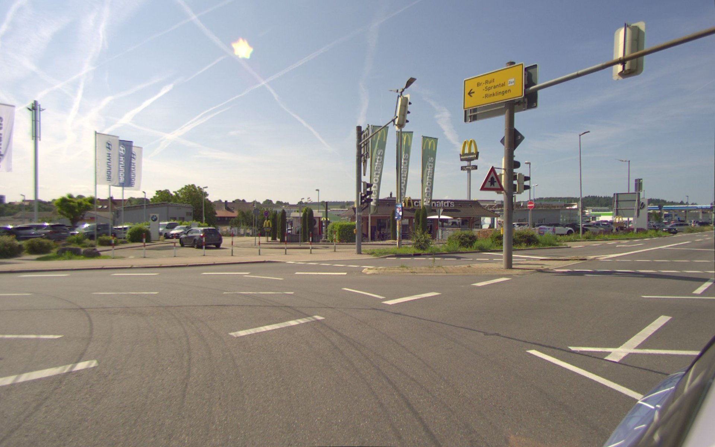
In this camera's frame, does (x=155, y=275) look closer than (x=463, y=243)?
Yes

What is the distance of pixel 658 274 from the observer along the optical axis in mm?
10212

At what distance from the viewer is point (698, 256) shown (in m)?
15.0

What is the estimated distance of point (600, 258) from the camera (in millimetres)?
14503

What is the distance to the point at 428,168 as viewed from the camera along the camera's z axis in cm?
3301

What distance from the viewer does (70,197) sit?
104 feet

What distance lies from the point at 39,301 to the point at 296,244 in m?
22.5

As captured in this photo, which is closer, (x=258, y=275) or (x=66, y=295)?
(x=66, y=295)

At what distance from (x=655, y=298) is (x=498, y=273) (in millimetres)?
3879

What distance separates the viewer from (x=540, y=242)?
73.2 ft

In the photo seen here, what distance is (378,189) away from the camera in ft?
94.9

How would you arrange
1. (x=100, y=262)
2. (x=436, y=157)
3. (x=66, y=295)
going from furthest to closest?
(x=436, y=157) → (x=100, y=262) → (x=66, y=295)

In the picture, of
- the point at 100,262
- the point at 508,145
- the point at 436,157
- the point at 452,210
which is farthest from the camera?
the point at 452,210

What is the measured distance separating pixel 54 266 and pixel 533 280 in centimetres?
1728

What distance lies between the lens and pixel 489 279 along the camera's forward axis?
376 inches

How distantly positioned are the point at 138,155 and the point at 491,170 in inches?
1195

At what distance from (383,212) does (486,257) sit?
79.9 ft

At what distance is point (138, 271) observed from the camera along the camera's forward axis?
13.4 metres

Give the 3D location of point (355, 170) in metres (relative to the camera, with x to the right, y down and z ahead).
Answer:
(0.15, -2.33, 18.26)

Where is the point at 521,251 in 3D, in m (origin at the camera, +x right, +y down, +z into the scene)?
(8.49, 1.58, 18.59)

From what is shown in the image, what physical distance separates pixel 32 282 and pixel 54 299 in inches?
155

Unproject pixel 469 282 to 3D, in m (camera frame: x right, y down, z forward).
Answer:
(2.91, 1.52, 9.21)

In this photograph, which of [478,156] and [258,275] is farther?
[478,156]
